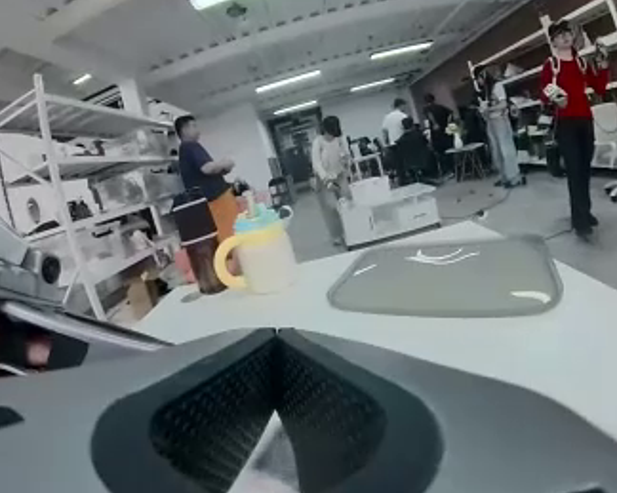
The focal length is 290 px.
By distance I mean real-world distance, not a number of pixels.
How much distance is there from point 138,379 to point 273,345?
2.08 inches

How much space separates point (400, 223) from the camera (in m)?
2.807

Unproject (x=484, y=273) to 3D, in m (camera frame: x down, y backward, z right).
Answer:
(0.052, -0.446, 0.288)

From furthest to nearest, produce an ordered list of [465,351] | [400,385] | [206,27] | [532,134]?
[532,134] > [206,27] > [465,351] > [400,385]

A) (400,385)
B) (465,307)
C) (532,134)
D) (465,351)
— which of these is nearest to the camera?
(400,385)

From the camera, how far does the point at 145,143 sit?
244.0 centimetres

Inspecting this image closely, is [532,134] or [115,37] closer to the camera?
[115,37]

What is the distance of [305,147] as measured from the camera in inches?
174.31

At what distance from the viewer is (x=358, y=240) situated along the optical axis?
287.2cm

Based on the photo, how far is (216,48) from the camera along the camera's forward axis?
10.269 ft

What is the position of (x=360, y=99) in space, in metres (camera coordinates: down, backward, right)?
(-2.351, -4.263, 0.898)

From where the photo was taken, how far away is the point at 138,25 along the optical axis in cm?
211.1

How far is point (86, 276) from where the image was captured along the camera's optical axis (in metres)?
1.477

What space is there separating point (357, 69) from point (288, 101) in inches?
51.71

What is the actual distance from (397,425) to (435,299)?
0.401m

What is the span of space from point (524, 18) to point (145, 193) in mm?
5305

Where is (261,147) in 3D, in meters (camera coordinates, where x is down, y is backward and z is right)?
(-1.595, -4.413, -0.750)

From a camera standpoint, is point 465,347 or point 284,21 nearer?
point 465,347

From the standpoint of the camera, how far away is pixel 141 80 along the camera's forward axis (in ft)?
10.155

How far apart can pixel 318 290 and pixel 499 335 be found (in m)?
0.327

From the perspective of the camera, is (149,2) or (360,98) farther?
(360,98)

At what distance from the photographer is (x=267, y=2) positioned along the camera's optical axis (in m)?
2.465

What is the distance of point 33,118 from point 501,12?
5.943 metres
